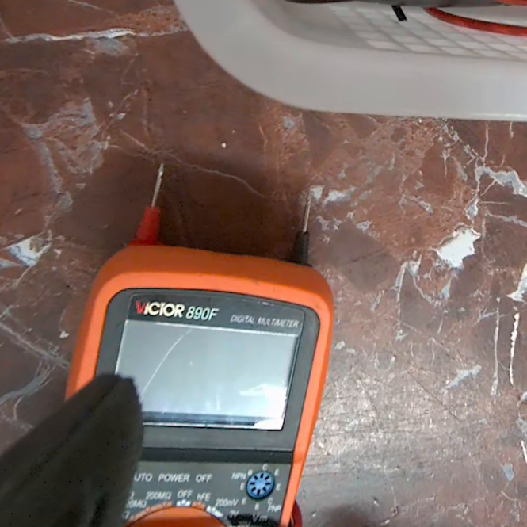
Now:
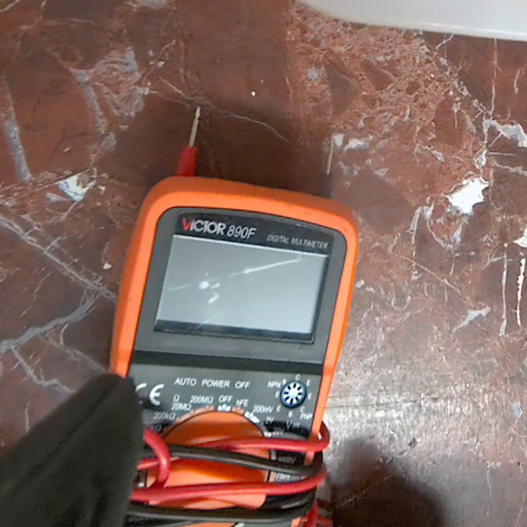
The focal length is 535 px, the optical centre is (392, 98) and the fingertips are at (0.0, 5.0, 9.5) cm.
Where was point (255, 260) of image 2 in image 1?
[218, 343]
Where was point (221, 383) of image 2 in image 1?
[180, 477]
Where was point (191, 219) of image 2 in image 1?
[145, 301]
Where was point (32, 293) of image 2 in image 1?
out of view
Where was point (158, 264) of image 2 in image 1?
[109, 351]
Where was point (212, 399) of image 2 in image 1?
[170, 494]
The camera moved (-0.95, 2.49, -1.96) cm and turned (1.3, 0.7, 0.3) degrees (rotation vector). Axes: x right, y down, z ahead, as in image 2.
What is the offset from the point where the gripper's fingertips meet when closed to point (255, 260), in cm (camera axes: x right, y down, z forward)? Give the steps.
Same point in image 1: (218, 343)
Lens distortion: small
Without the rotation = (218, 343) rotated by (-1.3, -0.7, -0.3) degrees = (210, 360)
Parallax in y = 360 - 260 = 100 px
Pixels from centre = 360 - 98 = 262 px
Depth = (focal length × move down - pixels from centre × move ahead) / parallax = (535 × 2.49 - 262 × (-1.96)) / 100 = (1332.15 - (-513.52)) / 100 = 1845.67 / 100 = 18.5 cm
Right of the camera ≈ -4.7 cm
Down from the camera ≈ 5.2 cm
Offset = (right, down, depth) - fingertips = (-4.7, 5.2, 18.5) - (0.0, 5.0, 9.5) = (-4.7, 0.2, 9.0) cm
Is that point where the fingertips would close? no
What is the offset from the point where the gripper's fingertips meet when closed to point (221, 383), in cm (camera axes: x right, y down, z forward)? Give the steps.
Same point in image 1: (180, 477)
Lens distortion: small
Without the rotation = (180, 477) rotated by (-1.3, -0.7, -0.3) degrees = (171, 499)
Parallax in y = 499 - 383 = 116 px
Pixels from centre = 499 - 98 = 401 px
Depth = (focal length × move down - pixels from centre × move ahead) / parallax = (535 × 2.49 - 401 × (-1.96)) / 116 = (1332.15 - (-785.96)) / 116 = 2118.11 / 116 = 18.3 cm
Right of the camera ≈ -5.9 cm
Down from the camera ≈ 9.2 cm
Offset = (right, down, depth) - fingertips = (-5.9, 9.2, 18.3) - (0.0, 5.0, 9.5) = (-5.9, 4.2, 8.8) cm
Is that point where the fingertips would close? no
